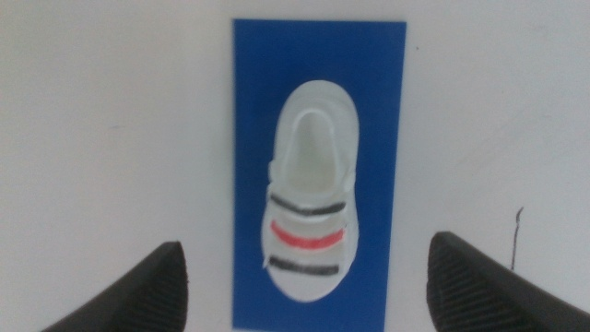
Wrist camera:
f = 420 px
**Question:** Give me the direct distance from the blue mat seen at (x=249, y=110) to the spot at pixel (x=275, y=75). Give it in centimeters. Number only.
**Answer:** 2.5

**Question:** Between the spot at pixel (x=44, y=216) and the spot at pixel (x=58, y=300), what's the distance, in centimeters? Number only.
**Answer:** 5.8

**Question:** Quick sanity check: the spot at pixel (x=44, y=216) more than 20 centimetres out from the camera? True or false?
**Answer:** true

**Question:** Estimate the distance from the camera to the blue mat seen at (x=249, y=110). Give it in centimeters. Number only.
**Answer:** 24.6

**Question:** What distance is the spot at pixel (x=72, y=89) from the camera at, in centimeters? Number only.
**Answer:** 25.8

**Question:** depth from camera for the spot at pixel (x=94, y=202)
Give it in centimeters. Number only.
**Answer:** 26.8

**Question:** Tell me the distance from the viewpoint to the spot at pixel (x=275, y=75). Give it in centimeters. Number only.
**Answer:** 24.0

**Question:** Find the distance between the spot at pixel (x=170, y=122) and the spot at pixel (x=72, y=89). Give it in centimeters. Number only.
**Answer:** 6.4

